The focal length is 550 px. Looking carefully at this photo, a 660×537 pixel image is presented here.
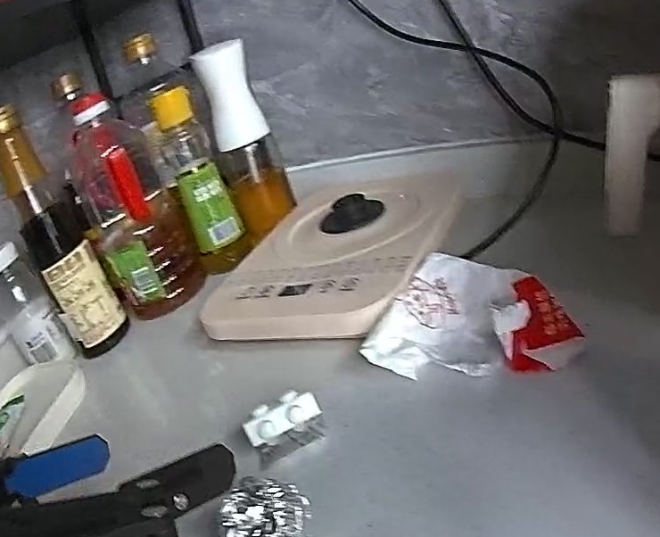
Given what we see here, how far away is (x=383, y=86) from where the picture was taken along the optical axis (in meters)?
0.497

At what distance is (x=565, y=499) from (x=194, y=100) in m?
0.460

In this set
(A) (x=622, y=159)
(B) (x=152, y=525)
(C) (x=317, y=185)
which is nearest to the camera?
(B) (x=152, y=525)

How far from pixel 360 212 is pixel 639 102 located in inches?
9.44

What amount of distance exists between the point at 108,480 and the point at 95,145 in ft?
0.913

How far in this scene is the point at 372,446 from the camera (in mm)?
270

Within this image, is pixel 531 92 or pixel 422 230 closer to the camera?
pixel 422 230

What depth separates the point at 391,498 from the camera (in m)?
0.236

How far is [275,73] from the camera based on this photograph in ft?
1.757

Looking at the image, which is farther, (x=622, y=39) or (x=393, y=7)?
(x=393, y=7)

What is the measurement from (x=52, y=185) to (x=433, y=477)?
1.360ft

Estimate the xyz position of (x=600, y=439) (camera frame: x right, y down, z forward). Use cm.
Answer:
(12.3, 7.7, 22.1)

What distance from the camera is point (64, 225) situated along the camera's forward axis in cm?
45.2

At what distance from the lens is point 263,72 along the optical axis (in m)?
0.540

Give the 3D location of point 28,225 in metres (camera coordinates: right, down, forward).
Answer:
(-0.275, -0.053, 0.440)

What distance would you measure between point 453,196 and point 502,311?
0.611 feet

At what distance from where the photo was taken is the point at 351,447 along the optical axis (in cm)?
27.5

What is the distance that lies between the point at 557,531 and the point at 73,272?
17.10 inches

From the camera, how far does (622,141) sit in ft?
0.969

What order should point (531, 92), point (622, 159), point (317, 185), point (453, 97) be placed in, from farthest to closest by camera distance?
1. point (317, 185)
2. point (453, 97)
3. point (531, 92)
4. point (622, 159)

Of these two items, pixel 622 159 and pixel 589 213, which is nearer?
pixel 622 159

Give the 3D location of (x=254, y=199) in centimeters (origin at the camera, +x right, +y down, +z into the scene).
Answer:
(-7.5, -6.8, 53.0)

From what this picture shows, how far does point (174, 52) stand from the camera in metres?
0.551
